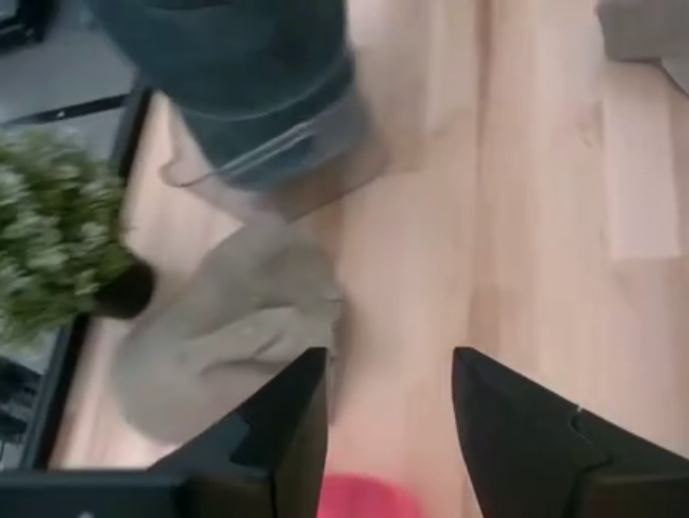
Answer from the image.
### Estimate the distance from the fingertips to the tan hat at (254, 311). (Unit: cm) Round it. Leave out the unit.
29

